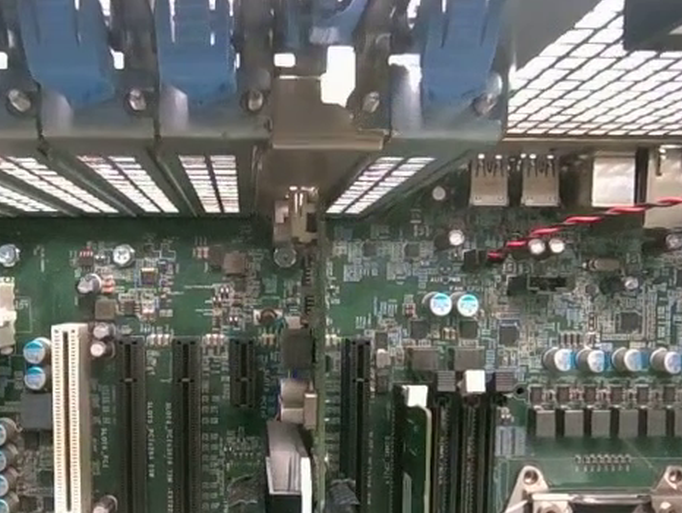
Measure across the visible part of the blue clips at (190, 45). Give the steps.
Real size ≈ 1.1 cm
Edge pixels: (156, 48), (231, 43)
Apparent size = sqrt((231 - 156)^2 + (48 - 43)^2) = 75 px
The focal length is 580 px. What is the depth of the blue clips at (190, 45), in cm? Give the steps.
Depth = focal length * real size / apparent size = 580 * 1.1 / 75 = 8.5 cm
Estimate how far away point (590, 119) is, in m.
0.16
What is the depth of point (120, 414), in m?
0.21
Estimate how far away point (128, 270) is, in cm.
20.9
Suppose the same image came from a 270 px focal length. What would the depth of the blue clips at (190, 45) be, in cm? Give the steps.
Depth = focal length * real size / apparent size = 270 * 1.1 / 75 = 4.0 cm
